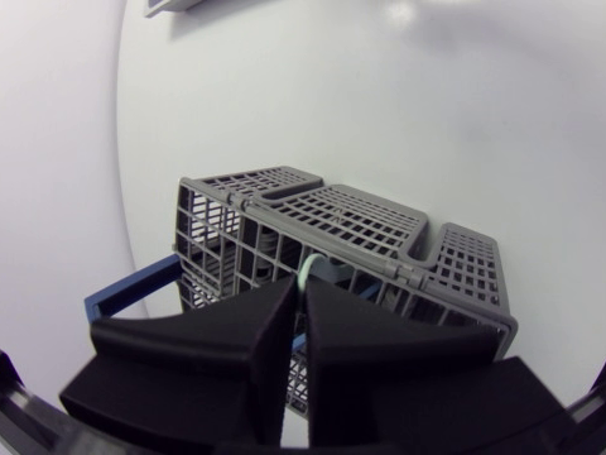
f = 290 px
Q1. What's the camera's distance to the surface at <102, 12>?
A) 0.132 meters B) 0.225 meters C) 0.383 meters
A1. C

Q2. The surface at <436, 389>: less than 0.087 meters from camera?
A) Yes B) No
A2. A

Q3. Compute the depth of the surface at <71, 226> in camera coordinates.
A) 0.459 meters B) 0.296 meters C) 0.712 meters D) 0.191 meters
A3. A

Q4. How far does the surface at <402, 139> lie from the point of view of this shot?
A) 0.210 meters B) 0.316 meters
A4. A

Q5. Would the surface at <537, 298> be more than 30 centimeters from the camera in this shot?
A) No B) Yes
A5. A

